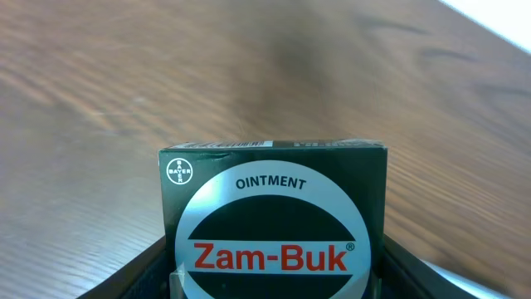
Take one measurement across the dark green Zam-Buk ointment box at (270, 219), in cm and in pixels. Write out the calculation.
Physical size ≈ 6.2 cm
Endpoints: (164, 219), (383, 219)
Size in the image = 383 - 164 = 219 px
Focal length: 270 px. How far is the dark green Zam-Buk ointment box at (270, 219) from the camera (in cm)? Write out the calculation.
Distance = focal length * physical size / size in the image = 270 * 6.2 / 219 = 7.6 cm
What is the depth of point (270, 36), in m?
0.314
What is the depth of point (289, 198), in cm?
7.4
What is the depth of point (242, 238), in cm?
7.6
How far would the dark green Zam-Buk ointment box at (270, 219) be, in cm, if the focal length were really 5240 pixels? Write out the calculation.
Distance = focal length * physical size / size in the image = 5240 * 6.2 / 219 = 148.3 cm
